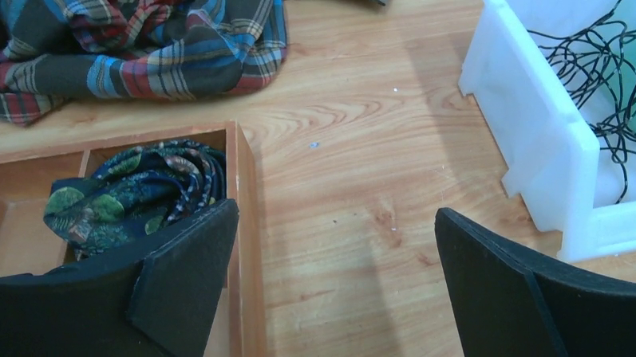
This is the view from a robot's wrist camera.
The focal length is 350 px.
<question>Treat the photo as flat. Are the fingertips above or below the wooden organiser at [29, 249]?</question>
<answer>above</answer>
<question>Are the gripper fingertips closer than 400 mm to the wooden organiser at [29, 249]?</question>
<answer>yes</answer>
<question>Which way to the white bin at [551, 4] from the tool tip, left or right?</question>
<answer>right</answer>
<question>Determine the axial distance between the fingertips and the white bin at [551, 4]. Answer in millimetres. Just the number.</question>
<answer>164</answer>
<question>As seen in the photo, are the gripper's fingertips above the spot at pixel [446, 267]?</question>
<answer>yes</answer>
